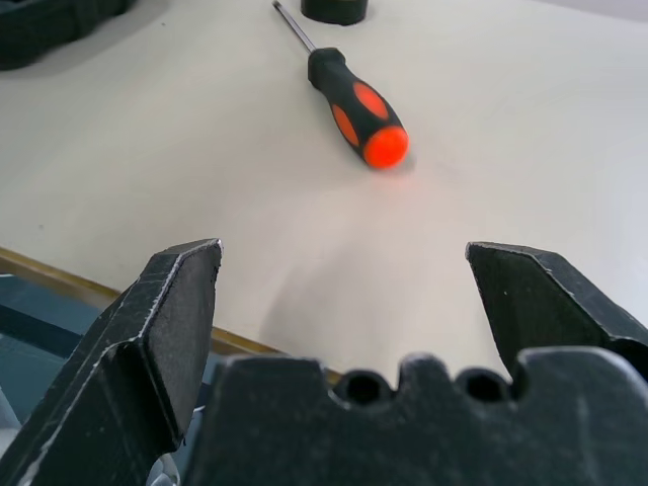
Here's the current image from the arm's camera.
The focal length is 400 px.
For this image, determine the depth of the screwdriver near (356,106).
19.9 centimeters
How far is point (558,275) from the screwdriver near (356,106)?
15.0 centimeters
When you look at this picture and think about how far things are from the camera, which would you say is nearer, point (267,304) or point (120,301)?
Point (120,301)
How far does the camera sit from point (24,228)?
16.2 centimeters
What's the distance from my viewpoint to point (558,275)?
7.1 centimeters
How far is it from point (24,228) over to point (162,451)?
13.9 centimeters
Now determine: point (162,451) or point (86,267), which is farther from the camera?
Point (86,267)
